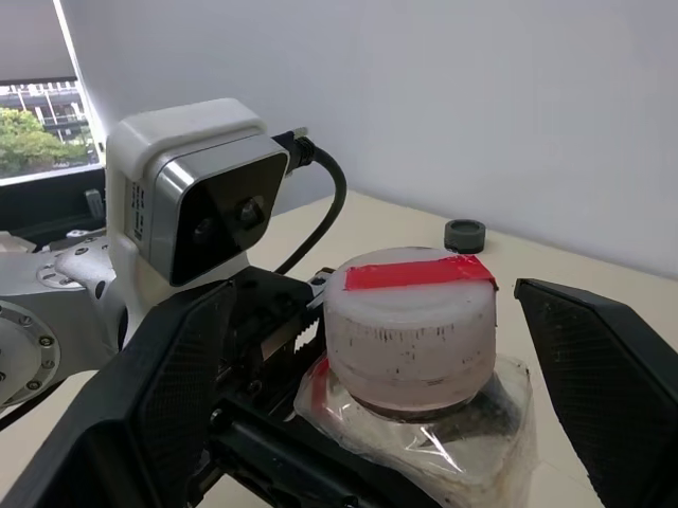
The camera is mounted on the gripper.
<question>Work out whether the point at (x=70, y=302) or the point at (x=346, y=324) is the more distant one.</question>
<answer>the point at (x=70, y=302)</answer>
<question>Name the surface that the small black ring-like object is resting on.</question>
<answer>A cream-colored tabletop</answer>
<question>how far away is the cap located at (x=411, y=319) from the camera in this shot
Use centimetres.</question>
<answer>approx. 8.2 centimetres</answer>
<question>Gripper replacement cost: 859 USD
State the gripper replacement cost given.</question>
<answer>The gripper replacement cost is 859 USD.</answer>
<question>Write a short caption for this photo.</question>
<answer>Robot gripper at work indoors</answer>
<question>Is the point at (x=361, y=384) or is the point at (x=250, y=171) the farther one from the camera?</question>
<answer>the point at (x=250, y=171)</answer>
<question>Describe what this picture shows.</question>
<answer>A black robotic gripper and a boxy silver camera in a white mount surround a translucent round object with red tape on top, which sits on something wrapped in clear plastic.</answer>
